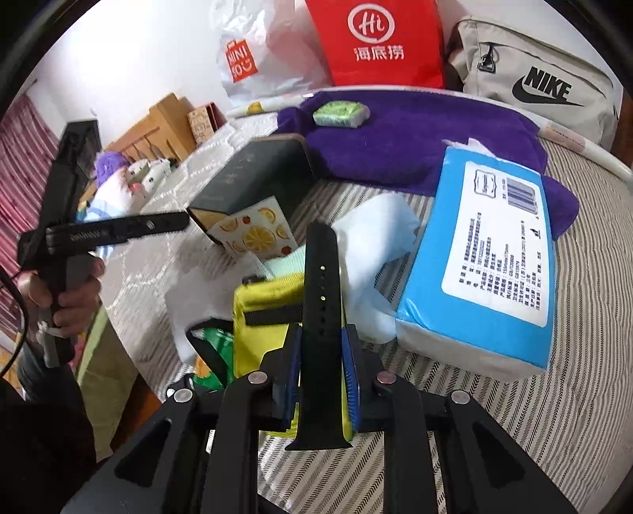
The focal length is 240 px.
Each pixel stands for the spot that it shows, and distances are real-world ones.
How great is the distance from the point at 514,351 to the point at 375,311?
86 mm

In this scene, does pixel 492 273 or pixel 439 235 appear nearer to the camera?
pixel 492 273

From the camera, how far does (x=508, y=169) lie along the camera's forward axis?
134 mm

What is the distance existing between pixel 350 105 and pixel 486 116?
205 mm

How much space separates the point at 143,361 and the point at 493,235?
1.088 feet

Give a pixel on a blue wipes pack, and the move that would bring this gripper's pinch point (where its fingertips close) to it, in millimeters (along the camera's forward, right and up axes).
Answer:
[487,273], offset (-27, 82, 34)

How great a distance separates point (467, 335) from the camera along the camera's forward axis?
93 mm

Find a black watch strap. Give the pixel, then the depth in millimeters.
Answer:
(321, 293), 130 millimeters

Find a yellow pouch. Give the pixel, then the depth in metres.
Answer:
[265,305], 0.148 metres

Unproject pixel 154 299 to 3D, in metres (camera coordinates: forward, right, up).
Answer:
(0.244, -0.204, -0.037)

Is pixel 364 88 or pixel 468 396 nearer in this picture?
pixel 468 396

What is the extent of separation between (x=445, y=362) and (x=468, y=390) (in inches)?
1.13

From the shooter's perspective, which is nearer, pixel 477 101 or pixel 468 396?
pixel 468 396

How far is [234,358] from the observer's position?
5.74 inches

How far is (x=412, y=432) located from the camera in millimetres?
51

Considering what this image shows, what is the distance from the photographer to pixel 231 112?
0.480 metres

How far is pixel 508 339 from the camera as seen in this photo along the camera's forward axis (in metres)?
0.085

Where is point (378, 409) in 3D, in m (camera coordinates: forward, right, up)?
(0.066, 0.018, -0.045)

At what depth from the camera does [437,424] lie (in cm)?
6.1

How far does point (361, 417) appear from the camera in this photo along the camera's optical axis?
6.3 centimetres
